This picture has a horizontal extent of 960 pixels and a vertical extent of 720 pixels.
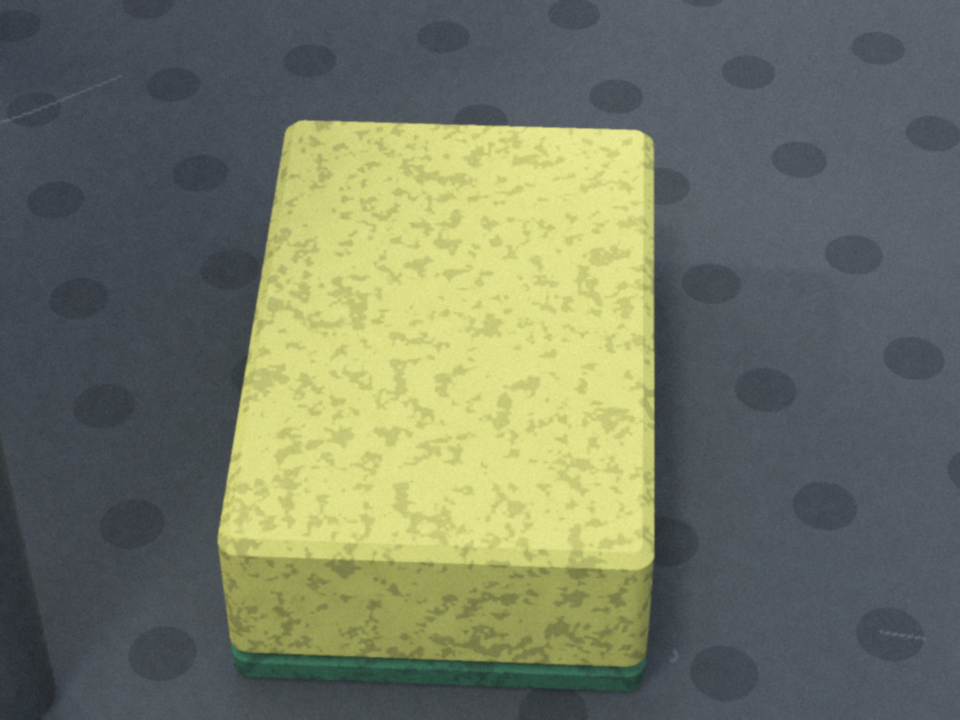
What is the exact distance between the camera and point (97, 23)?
54.3cm

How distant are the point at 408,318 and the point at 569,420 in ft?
0.12

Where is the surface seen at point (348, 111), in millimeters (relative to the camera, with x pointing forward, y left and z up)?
(520, 29, 55)

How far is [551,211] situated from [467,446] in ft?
0.20

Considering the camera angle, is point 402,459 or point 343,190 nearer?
point 402,459

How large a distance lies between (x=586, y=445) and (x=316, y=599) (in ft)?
0.17

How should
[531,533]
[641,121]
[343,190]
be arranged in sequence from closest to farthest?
[531,533] < [343,190] < [641,121]

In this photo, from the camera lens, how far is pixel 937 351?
0.47 m

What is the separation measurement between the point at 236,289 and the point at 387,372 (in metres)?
0.08

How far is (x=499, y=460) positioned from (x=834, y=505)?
0.246 feet

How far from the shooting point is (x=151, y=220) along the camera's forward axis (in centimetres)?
49.5

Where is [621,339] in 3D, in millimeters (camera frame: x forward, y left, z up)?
(420, -25, 4)

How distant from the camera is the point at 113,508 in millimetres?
440

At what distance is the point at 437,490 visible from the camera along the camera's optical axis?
0.40 metres

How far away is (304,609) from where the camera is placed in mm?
397

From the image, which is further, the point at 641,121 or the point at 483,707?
the point at 641,121

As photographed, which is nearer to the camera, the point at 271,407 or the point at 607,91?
the point at 271,407

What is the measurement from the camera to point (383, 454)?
401 millimetres

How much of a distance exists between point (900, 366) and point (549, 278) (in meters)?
0.08

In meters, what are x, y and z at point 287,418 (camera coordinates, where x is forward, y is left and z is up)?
(0.406, 0.033, -0.010)

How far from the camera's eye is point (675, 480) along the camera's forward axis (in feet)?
1.46

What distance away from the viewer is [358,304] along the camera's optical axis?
0.43 meters

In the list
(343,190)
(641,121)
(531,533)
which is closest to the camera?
(531,533)
